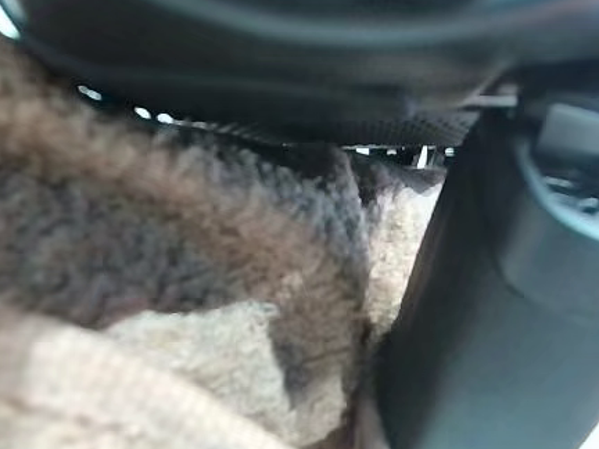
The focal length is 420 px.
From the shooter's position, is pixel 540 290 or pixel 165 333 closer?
pixel 540 290

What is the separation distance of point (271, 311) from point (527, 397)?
0.148ft

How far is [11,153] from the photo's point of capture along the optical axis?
71 millimetres

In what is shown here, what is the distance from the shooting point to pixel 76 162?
2.87 inches

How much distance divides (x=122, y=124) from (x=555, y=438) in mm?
87

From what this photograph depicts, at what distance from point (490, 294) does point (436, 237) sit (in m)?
0.014

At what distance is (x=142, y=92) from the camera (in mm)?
68

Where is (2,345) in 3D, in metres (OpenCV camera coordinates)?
(-0.039, 0.017, 0.063)

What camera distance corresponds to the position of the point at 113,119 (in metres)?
0.072

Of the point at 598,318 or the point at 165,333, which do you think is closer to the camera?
the point at 598,318

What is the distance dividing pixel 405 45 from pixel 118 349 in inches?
2.40

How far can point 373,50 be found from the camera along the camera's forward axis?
0.052 m

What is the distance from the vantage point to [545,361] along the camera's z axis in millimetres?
56

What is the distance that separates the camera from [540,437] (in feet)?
0.208

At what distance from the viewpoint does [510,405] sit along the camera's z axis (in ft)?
0.202

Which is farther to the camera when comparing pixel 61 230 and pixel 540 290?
pixel 61 230

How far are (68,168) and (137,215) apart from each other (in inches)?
0.49

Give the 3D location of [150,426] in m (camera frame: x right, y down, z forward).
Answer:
(-0.022, 0.031, 0.067)

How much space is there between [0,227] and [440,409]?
0.242 feet

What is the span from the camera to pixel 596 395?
0.190 feet

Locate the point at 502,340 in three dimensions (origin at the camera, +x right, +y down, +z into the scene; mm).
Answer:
(30, 17, 58)
